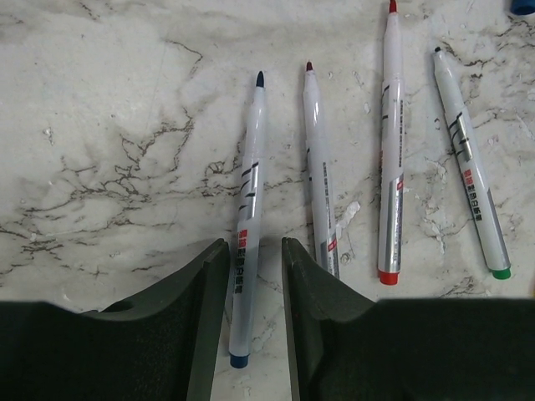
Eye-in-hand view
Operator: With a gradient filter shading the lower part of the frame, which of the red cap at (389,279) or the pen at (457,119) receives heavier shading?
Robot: The red cap
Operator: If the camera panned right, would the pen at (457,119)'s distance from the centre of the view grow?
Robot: No
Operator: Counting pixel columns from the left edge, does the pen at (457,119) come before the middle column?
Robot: No
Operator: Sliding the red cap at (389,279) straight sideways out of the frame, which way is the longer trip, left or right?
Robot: Left
